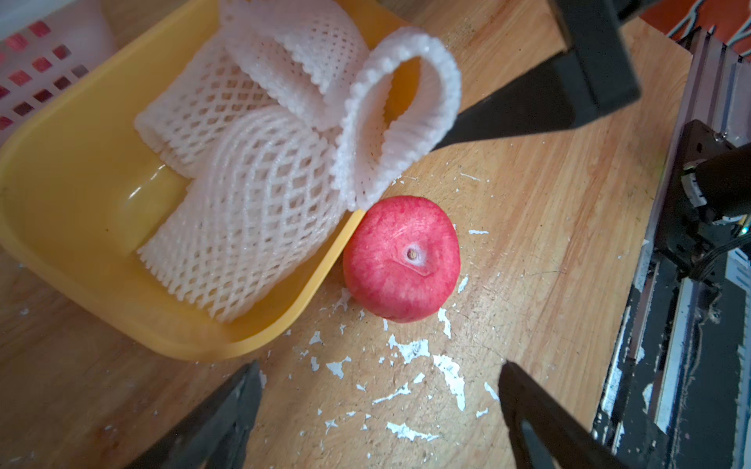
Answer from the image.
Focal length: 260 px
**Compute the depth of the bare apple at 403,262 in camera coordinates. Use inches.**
I'd estimate 5.7 inches.

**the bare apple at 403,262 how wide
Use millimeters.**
I'd estimate 62 millimeters.

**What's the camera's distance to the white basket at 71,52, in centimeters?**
Looks like 13.5 centimeters.

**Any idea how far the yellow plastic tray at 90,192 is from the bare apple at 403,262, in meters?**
Roughly 0.196 meters.

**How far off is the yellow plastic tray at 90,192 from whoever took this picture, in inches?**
6.4 inches from the camera.

